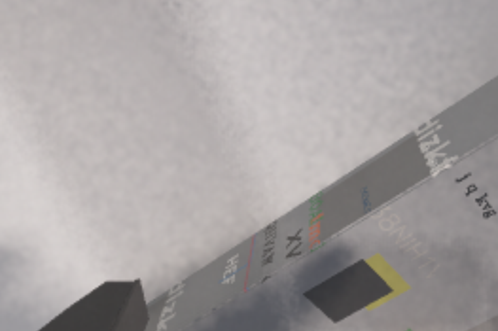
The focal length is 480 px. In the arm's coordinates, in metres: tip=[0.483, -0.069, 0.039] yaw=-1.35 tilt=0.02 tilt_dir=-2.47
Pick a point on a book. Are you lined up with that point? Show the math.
Book: at (402, 288)
Spot straight below the gripper: (335, 118)
Error right in the image: about 0.026 m
Error up in the image: about -0.061 m
Image right, in the arm's axes = (cos(yaw), sin(yaw)) = (cos(-1.35), sin(-1.35)) = (0.219, -0.976)
Image up, in the arm's axes = (-sin(yaw), cos(yaw)) = (0.976, 0.219)
Move = error right * image right + error up * image up = 0.026 * (0.219, -0.976) + (-0.061) * (0.976, 0.219) = (-0.054, -0.039) m
Target = tip + move = (0.483, -0.069) + (-0.054, -0.039) = (0.429, -0.108) m
Length of the move = sqrt((-0.054)^2 + (-0.039)^2) = 0.067 m
Lined up (within 0.02 m)? 0.067 >= 0.02, so no
